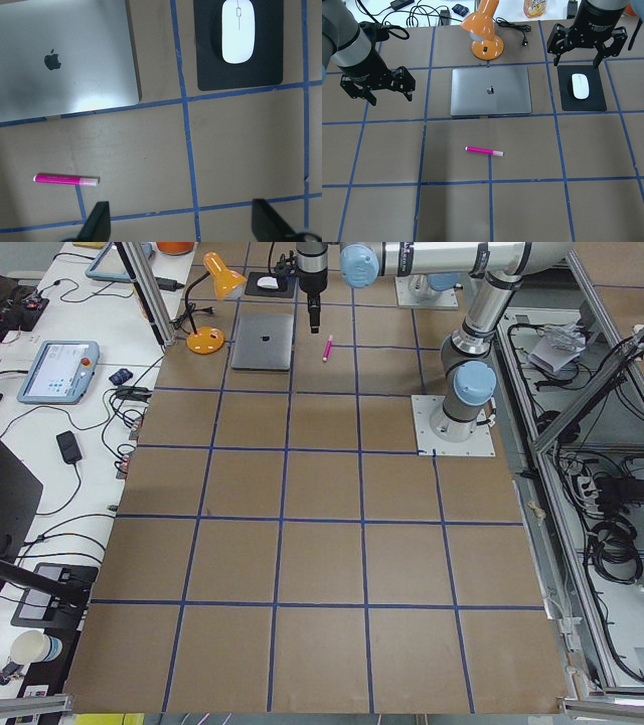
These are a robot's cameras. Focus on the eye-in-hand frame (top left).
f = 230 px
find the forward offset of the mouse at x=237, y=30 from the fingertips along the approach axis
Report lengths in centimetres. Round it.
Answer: 28 centimetres
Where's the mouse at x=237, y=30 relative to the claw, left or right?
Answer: Right
